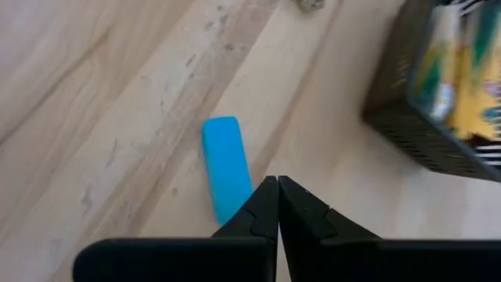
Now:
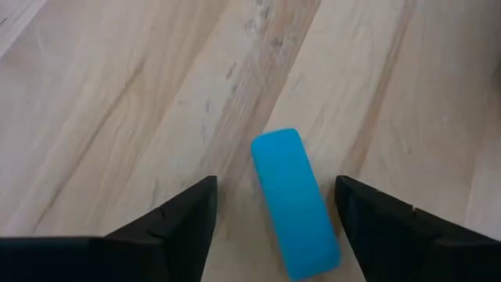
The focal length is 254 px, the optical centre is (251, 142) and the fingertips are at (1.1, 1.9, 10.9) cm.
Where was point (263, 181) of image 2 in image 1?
[208, 156]
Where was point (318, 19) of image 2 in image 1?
[261, 38]
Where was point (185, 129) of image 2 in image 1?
[146, 101]
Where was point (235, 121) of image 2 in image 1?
[189, 103]
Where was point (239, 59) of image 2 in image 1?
[198, 52]
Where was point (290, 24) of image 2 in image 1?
[240, 35]
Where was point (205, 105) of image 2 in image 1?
[165, 84]
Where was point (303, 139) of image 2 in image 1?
[240, 126]
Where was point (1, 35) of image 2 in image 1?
out of view
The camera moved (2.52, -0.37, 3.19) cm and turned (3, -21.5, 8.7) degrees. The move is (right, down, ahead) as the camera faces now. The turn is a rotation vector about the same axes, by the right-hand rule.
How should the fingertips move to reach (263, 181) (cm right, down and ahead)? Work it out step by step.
Match in image 1: (208, 156)
Lens distortion: small
Corrected for the turn = (208, 156) rotated by (-3, 21.5, -8.7) degrees = (308, 169)
Disparity in x = 308 - 263 = 45 px
Pixels from centre = 308 - 251 = 57 px
Depth = (focal length × move right - pixels from centre × move ahead) / disparity = (254 × 2.52 - 57 × 3.19) / 45 = (640.08 - 181.83) / 45 = 458.25 / 45 = 10.2 cm
Right of the camera = (x - centre x) × depth / focal length = (263 - 251) × 10.2 / 254 = 0.5 cm
Down from the camera = (y - centre y) × depth / focal length = (181 - 142) × 10.2 / 254 = 1.6 cm
Offset = (right, down, depth) - fingertips = (0.5, 1.6, 10.2) - (1.1, 1.9, 10.9) = (-0.6, -0.3, -0.7) cm
If I closed now, would that point be between the fingertips? yes
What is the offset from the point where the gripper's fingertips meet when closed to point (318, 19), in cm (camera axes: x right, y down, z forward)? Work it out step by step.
Match in image 1: (261, 38)
Lens distortion: small
Corrected for the turn = (261, 38) rotated by (-3, 21.5, -8.7) degrees = (344, 38)
Disparity in x = 344 - 318 = 26 px
Pixels from centre = 344 - 251 = 93 px
Depth = (focal length × move right - pixels from centre × move ahead) / disparity = (254 × 2.52 - 93 × 3.19) / 26 = (640.08 - 296.67) / 26 = 343.41 / 26 = 13.2 cm
Right of the camera = (x - centre x) × depth / focal length = (318 - 251) × 13.2 / 254 = 3.5 cm
Down from the camera = (y - centre y) × depth / focal length = (19 - 142) × 13.2 / 254 = -6.4 cm
Offset = (right, down, depth) - fingertips = (3.5, -6.4, 13.2) - (1.1, 1.9, 10.9) = (2.4, -8.3, 2.3) cm
If I closed now, would that point be between the fingertips? no
